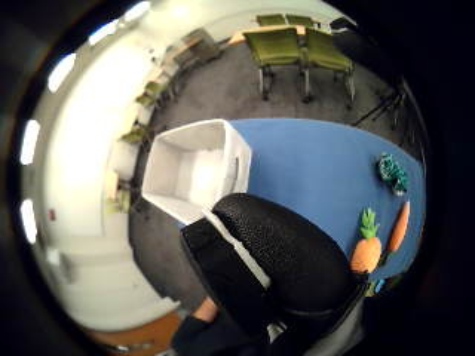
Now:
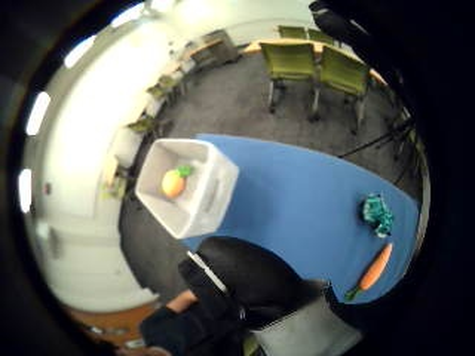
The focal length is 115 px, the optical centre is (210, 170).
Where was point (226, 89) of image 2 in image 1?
[215, 85]
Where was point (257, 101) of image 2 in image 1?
[249, 91]
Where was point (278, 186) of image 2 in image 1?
[295, 160]
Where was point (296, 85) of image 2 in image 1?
[284, 70]
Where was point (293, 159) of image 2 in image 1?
[303, 131]
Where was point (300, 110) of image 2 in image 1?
[293, 93]
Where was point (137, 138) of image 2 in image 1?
[133, 149]
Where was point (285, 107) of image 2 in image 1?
[278, 93]
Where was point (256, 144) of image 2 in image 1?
[262, 124]
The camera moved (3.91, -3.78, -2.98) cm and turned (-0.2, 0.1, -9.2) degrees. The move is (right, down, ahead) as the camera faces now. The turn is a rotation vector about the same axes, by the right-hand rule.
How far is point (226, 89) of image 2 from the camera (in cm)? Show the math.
In image 1: (215, 85)
Lens distortion: too large to triangulate
Depth ≈ 173.8 cm
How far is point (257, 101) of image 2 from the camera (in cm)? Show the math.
In image 1: (249, 91)
Lens distortion: too large to triangulate
Depth ≈ 133.9 cm
